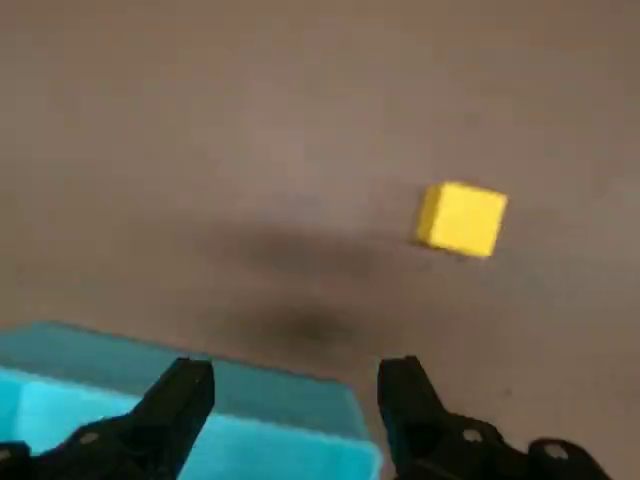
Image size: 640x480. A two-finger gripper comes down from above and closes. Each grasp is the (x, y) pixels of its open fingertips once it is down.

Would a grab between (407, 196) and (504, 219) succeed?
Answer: Yes

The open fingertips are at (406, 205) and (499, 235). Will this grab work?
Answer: Yes

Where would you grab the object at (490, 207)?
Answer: [[409, 203], [496, 235]]

